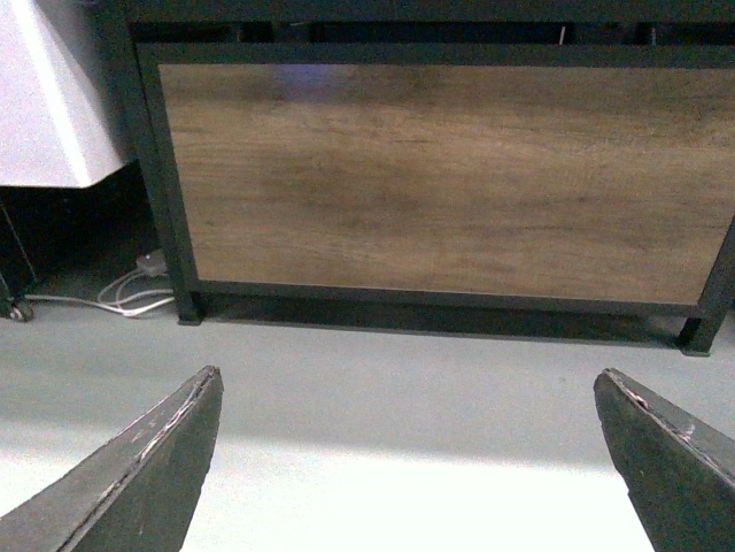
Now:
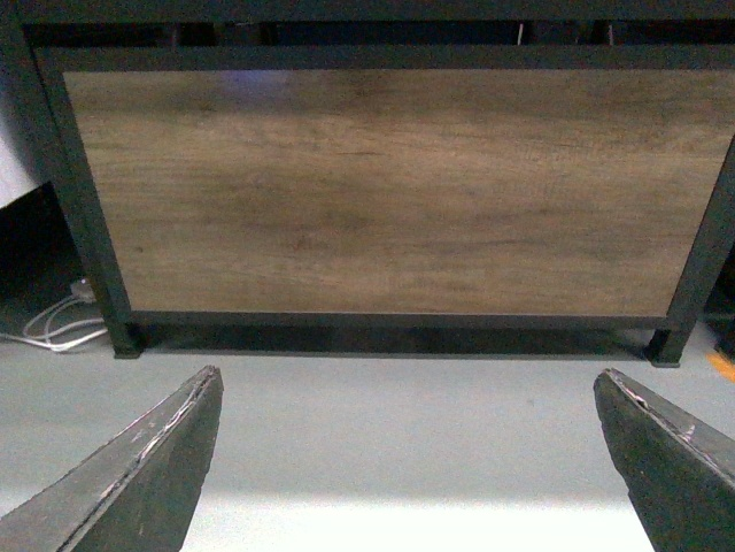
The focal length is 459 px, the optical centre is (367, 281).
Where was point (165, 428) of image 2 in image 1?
on the gripper
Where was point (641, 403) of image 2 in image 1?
on the gripper
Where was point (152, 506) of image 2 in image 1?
on the gripper
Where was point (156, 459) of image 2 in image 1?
on the gripper
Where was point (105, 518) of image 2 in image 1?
on the gripper
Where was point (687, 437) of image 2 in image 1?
on the gripper
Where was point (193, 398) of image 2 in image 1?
on the gripper
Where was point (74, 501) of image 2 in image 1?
on the gripper
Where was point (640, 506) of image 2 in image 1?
on the gripper
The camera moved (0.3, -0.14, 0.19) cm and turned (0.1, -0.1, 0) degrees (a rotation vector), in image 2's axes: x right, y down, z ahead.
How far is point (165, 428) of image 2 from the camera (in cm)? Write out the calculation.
Same point in image 1: it moves with the camera, so can't triangulate
Depth ≈ 7.7 cm
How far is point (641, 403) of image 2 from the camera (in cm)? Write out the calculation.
Same point in image 1: it moves with the camera, so can't triangulate
Depth ≈ 8.5 cm
